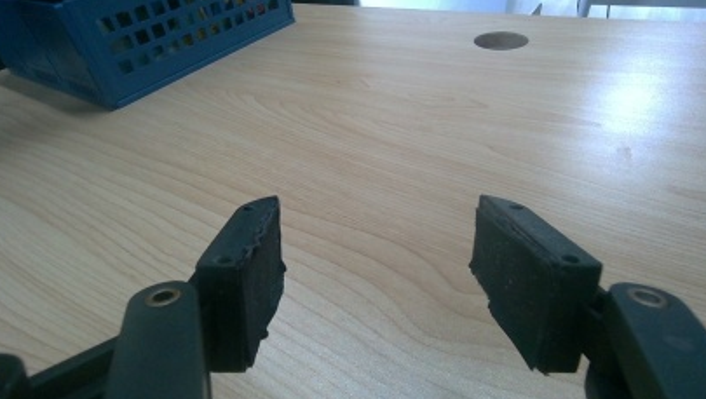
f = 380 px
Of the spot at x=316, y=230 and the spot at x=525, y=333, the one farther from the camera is the spot at x=316, y=230.
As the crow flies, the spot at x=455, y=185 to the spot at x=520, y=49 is 211 millimetres.
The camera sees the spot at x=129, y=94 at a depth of 350 millimetres.
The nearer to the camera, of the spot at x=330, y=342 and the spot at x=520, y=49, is the spot at x=330, y=342.
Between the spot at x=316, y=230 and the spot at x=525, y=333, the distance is 133 millimetres.
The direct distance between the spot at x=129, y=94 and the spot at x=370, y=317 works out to 324 millimetres.
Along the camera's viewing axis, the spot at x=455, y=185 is 216 millimetres out.
